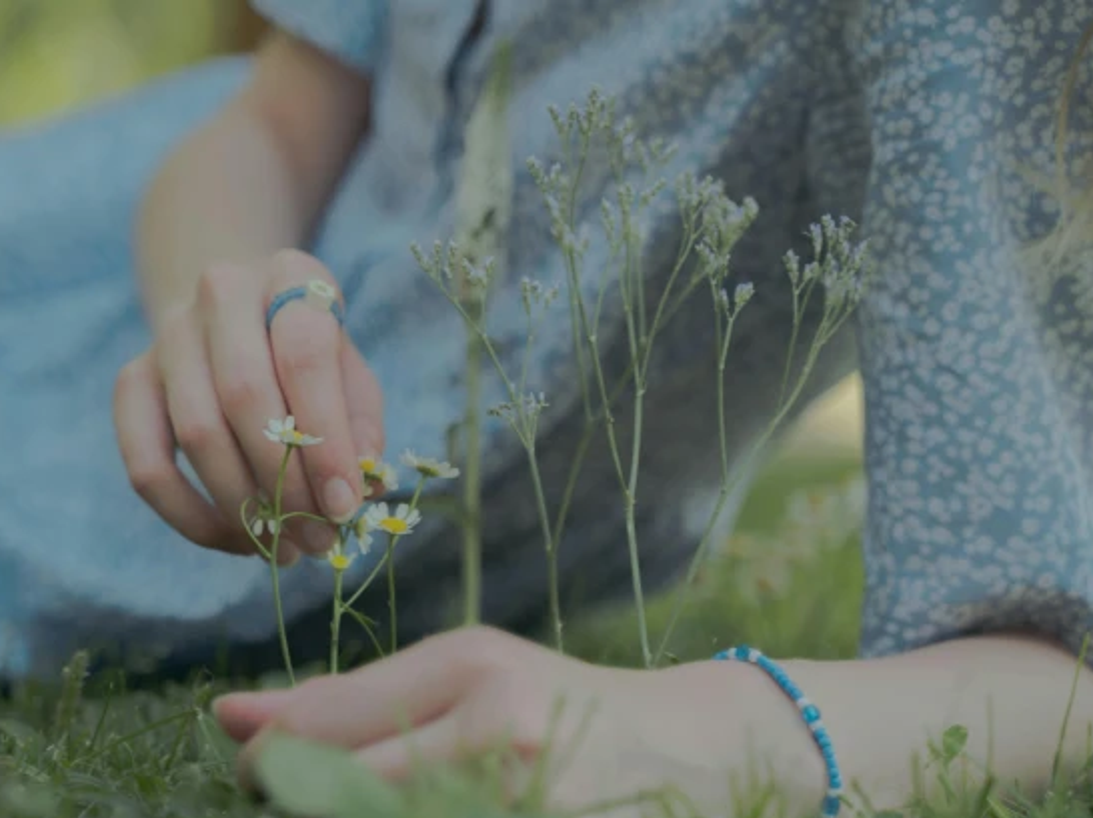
what is distance of the blue beaded bracelet @ [807, 719] to the camera
Options: 0.459 m | 1.632 m | 1.069 m | 0.700 m
0.700 m
